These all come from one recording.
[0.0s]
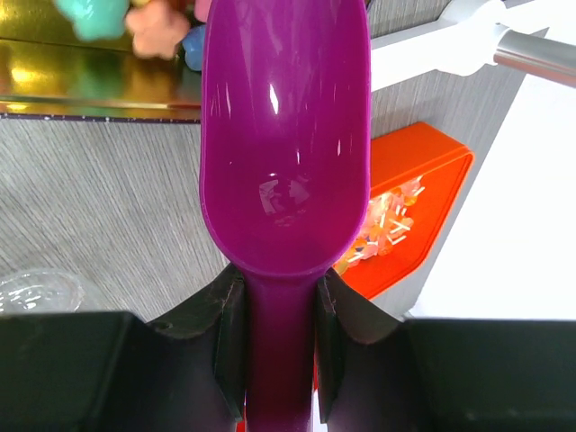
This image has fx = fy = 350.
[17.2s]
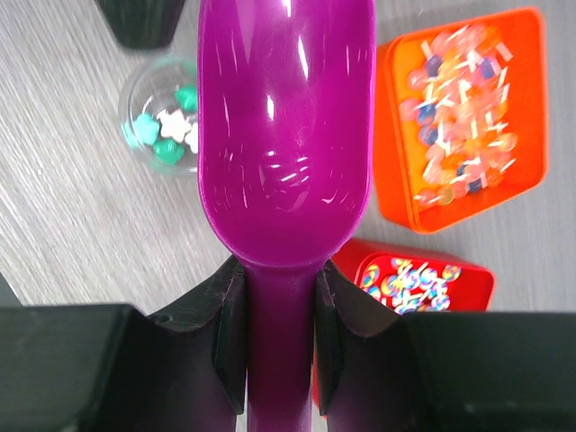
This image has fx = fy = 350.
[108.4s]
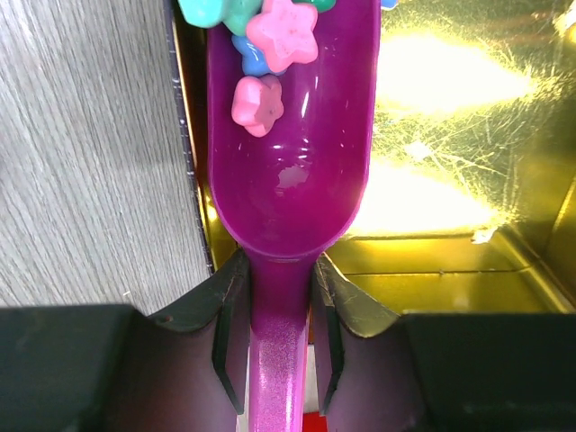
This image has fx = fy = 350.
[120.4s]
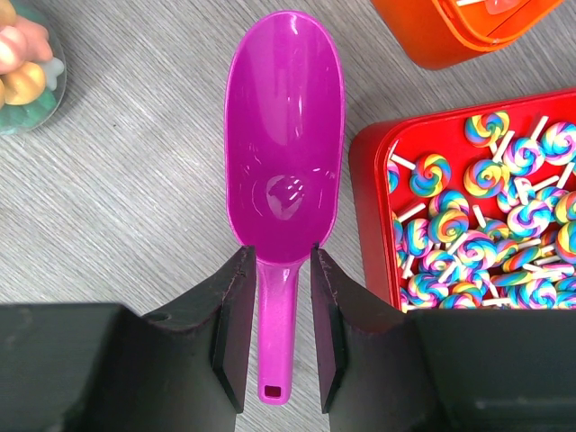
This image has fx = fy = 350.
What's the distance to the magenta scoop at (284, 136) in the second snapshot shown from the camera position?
around 0.135 metres
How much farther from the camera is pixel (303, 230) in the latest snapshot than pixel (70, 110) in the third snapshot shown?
0.045 metres
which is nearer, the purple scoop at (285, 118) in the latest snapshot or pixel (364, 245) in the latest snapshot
the purple scoop at (285, 118) in the latest snapshot
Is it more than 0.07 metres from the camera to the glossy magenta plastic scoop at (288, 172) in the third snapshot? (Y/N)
Y
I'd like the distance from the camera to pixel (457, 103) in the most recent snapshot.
around 0.219 metres
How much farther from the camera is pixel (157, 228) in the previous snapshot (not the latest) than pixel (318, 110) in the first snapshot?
0.067 metres
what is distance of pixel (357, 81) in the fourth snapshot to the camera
around 0.211 metres
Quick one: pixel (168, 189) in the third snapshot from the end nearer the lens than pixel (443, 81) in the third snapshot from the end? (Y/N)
Y
